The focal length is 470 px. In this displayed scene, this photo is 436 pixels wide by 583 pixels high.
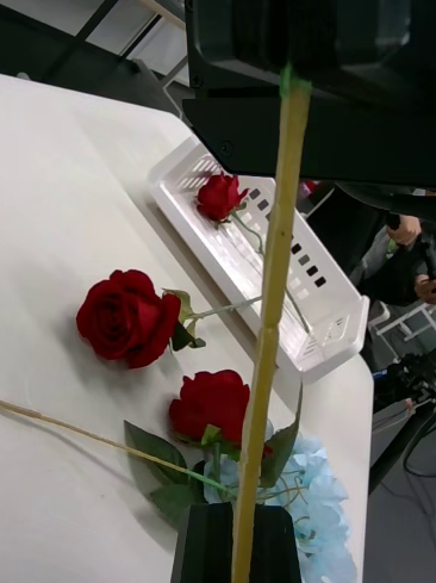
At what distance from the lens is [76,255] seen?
476mm

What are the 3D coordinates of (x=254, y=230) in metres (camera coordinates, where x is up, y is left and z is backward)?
(0.111, -0.066, -0.850)

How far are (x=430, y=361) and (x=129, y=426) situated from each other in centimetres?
90.0

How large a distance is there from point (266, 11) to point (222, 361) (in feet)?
1.689

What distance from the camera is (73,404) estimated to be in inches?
14.36

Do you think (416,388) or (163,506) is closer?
(163,506)

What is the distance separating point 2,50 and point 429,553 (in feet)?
11.255

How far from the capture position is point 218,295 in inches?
25.72

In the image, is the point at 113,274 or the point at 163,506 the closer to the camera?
the point at 163,506

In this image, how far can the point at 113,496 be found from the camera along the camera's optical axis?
344 mm

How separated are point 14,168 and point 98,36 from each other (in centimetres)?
296.8

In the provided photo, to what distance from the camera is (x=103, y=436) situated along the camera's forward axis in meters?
0.368

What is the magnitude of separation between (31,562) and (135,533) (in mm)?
81

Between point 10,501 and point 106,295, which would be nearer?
point 10,501

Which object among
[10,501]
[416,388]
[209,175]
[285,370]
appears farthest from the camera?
[416,388]

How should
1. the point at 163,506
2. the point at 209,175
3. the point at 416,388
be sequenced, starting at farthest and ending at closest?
the point at 416,388 > the point at 209,175 > the point at 163,506

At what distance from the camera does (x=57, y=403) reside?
1.162 ft

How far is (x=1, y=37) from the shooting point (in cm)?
220.9

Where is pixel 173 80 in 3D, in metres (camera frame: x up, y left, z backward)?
(1.603, 0.338, -3.529)

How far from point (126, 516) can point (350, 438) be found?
0.481 meters

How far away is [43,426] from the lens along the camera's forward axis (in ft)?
1.099

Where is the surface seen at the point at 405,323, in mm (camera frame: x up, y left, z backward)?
(-334, -1946, -4764)

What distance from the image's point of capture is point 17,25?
7.897 feet
